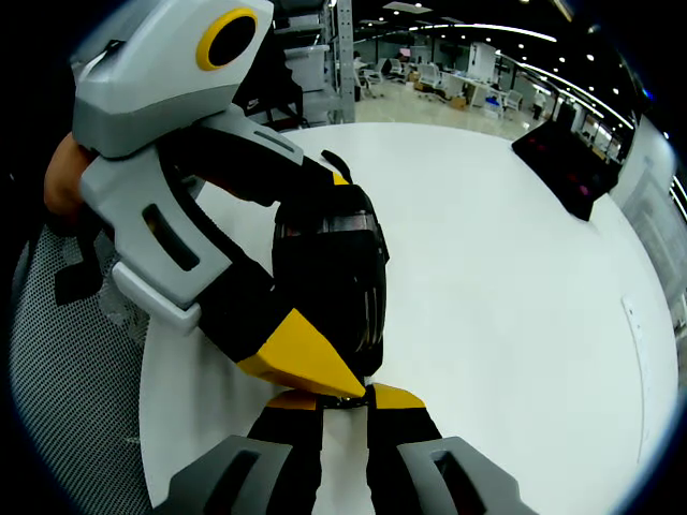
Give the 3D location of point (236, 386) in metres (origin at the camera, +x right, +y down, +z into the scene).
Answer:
(-0.077, 0.081, 0.133)

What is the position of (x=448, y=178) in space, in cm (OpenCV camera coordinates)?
(13.0, -11.9, 25.3)

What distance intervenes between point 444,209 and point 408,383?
17.4cm

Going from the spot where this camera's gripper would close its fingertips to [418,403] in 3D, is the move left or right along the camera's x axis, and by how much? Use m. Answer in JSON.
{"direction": "right", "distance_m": 0.026}

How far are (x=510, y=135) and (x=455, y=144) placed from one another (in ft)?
10.680

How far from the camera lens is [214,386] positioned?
131 millimetres

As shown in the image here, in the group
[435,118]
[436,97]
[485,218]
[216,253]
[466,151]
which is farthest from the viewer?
[436,97]

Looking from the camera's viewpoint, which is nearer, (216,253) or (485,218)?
(216,253)

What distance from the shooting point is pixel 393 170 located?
0.261 metres

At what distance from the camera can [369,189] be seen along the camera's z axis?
236mm

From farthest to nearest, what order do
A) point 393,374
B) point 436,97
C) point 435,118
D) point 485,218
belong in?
point 436,97 > point 435,118 > point 485,218 > point 393,374

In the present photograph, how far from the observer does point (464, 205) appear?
22.2cm

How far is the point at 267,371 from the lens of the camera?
70 millimetres

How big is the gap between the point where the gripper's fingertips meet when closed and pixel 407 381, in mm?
36

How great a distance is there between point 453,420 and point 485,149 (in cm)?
43.6

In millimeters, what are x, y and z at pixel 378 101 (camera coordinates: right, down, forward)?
(481, -2552, 2676)

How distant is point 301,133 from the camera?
1.224 feet

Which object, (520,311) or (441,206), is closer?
(520,311)

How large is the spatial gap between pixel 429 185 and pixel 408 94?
13.654 ft

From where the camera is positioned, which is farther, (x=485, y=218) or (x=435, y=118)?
(x=435, y=118)

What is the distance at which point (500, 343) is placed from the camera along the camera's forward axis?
0.138 m

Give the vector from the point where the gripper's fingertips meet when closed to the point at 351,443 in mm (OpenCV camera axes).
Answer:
(-1, 43, -15)

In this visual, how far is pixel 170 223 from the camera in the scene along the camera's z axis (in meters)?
0.061

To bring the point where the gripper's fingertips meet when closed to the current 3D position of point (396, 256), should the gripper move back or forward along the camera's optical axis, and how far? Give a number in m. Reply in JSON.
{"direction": "forward", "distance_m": 0.058}

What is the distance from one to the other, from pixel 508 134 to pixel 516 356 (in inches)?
139.67

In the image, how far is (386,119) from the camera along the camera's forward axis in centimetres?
215.0

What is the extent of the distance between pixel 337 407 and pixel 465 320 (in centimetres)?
10.9
